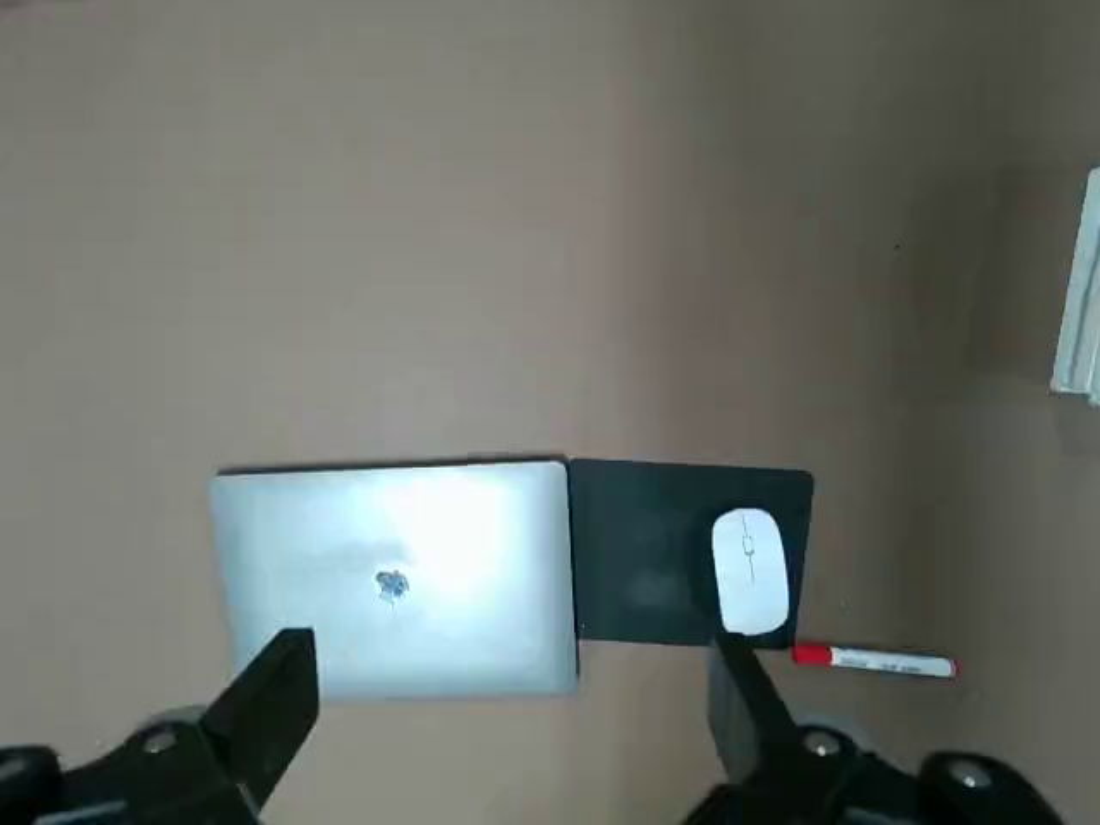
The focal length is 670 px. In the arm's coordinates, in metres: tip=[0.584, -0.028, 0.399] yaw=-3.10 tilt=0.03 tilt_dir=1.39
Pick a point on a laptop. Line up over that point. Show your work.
Laptop: pixel (397, 580)
Going straight down, the gripper lands at: (554, 407)
Error right in the image ≈ -0.136 m
Error up in the image ≈ -0.147 m
Image right, in the arm's axes = (cos(yaw), sin(yaw)) = (cos(-3.10), sin(-3.10)) = (-0.999, -0.042)
Image up, in the arm's axes = (-sin(yaw), cos(yaw)) = (0.042, -0.999)
Move = error right × image right + error up × image up = -0.136 × (-0.999, -0.042) + (-0.147) × (0.042, -0.999) = (0.130, 0.153) m
Target = tip + move = (0.584, -0.028) + (0.130, 0.153) = (0.714, 0.125) m
Length of the move = √(0.130² + 0.153²) = 0.201 m
Lined up to begin with (within 0.02 m)? 0.201 ≥ 0.02, so no
